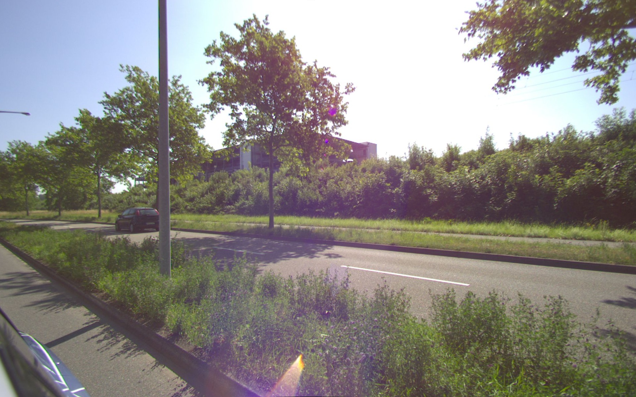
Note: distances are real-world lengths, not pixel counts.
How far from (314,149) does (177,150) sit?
41.9ft

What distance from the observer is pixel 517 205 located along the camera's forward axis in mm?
18874

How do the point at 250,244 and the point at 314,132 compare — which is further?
the point at 314,132

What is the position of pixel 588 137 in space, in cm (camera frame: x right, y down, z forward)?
(1910, -408, 2296)

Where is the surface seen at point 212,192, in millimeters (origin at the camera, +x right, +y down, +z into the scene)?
(-15298, -733, 50325)

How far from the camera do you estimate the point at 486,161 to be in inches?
941

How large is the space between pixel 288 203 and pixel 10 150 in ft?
184

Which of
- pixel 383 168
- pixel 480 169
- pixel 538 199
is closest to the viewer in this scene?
pixel 538 199

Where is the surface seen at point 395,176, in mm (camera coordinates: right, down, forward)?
(6969, -1727, 28015)

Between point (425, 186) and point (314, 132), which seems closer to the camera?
point (314, 132)

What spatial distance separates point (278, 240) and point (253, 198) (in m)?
24.8

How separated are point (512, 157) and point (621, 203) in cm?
655

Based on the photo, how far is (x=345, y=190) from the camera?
28.9 m

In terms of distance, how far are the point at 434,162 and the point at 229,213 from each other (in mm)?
22370

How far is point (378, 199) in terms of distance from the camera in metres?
25.7

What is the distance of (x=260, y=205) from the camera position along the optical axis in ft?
113

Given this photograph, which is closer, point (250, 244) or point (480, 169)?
point (250, 244)

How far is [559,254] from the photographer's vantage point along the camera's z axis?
310 inches

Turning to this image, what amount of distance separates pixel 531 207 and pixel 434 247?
12.3 meters

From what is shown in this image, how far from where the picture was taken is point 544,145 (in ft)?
68.3

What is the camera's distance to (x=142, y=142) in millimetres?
25808

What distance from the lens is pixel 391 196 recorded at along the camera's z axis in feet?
85.2

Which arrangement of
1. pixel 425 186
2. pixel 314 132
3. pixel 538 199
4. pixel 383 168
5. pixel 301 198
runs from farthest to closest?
pixel 301 198 → pixel 383 168 → pixel 425 186 → pixel 538 199 → pixel 314 132
